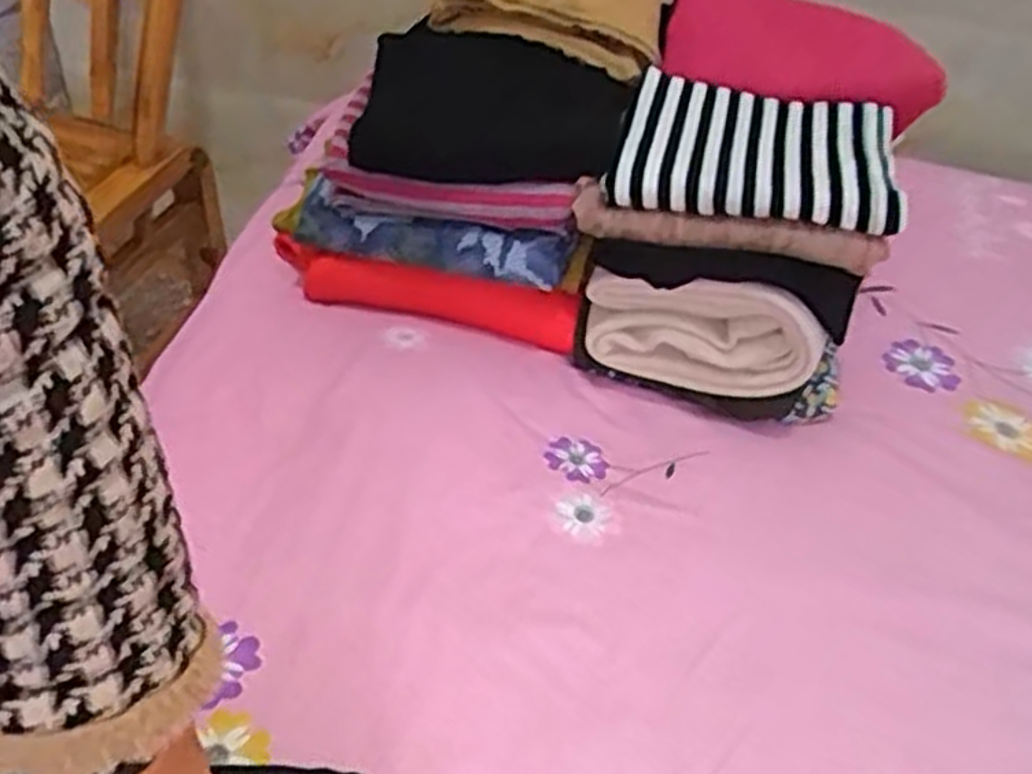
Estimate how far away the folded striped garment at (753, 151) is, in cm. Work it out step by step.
Edges: (603, 175), (907, 210)
Actual size ≈ 23.3 cm
Size in the image = √((907 − 603)² + (210 − 175)²) = 306 px
Focal length ≈ 970 px
Distance = focal length × actual size ÷ size in the image = 970 × 23.3 ÷ 306 = 73.9 cm
